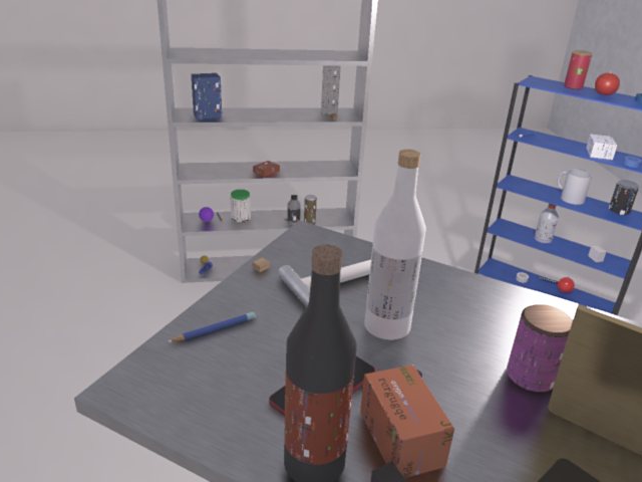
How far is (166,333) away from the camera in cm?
92.2

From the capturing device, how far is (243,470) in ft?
2.329

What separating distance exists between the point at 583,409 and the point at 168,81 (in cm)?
188.6

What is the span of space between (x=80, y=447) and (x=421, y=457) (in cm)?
150.1

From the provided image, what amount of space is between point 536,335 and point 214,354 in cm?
46.5

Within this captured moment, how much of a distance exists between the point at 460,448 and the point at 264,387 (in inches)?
10.95

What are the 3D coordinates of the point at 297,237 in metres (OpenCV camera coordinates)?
(-0.048, -0.007, 1.201)

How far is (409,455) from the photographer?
27.15 inches

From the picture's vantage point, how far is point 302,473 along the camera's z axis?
0.686 m

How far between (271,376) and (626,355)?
0.465 meters

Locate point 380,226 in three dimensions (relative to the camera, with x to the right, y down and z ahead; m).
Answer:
(0.087, -0.021, 0.855)

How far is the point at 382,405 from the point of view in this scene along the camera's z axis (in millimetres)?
718

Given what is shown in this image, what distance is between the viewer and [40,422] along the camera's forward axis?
193.7 centimetres

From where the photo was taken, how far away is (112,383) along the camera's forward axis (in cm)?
82.6

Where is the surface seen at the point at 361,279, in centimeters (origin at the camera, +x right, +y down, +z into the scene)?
(7.5, 7.1, 107.8)

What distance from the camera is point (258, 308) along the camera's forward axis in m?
0.988

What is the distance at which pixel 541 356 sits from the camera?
810 mm
